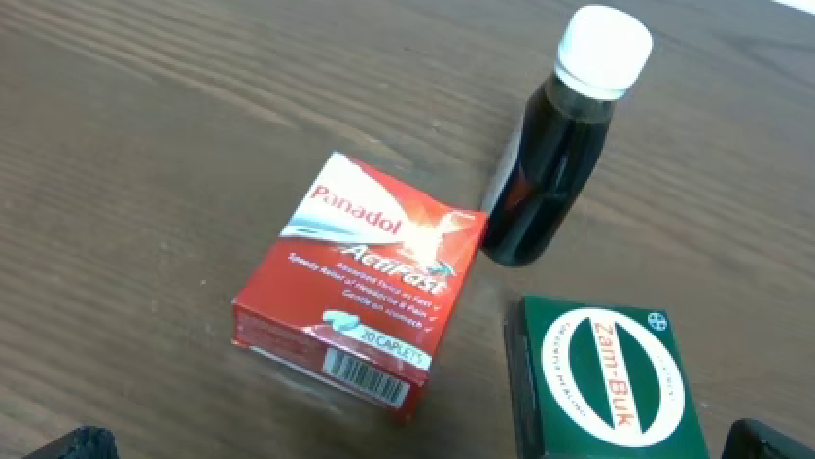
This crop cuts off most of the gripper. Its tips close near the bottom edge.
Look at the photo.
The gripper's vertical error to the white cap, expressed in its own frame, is 36 millimeters up.
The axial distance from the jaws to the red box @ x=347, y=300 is 119 millimeters.
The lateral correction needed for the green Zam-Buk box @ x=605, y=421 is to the right.
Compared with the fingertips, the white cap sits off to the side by 70 millimeters to the right.
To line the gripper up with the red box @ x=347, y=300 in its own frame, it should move 20 millimeters to the left and 47 millimeters down.
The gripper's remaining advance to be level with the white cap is 156 millimeters.
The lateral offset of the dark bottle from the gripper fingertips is 59 millimeters to the right.
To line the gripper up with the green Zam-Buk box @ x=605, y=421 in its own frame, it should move 71 millimeters to the right and 83 millimeters down.
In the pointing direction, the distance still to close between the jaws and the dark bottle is 159 millimeters.
